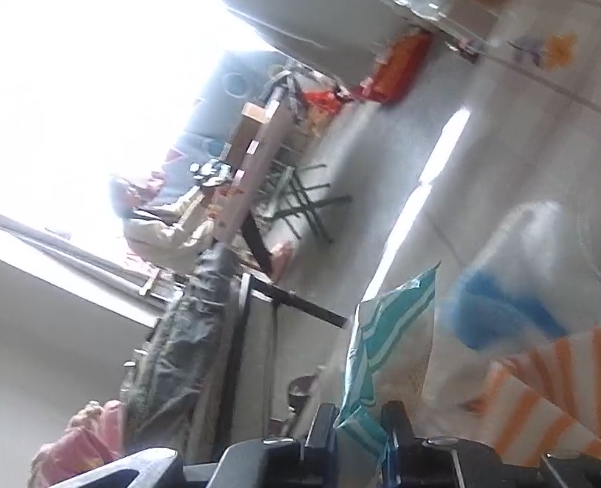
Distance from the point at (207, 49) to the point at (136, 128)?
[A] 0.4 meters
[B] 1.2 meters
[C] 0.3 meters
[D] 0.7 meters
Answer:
D
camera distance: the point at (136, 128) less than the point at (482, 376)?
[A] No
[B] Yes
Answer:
A
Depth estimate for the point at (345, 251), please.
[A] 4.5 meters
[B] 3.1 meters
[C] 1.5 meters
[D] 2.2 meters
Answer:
D
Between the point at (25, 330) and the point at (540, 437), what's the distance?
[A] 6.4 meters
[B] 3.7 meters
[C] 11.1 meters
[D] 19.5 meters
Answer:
B
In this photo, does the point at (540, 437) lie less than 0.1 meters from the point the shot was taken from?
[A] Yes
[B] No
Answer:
B
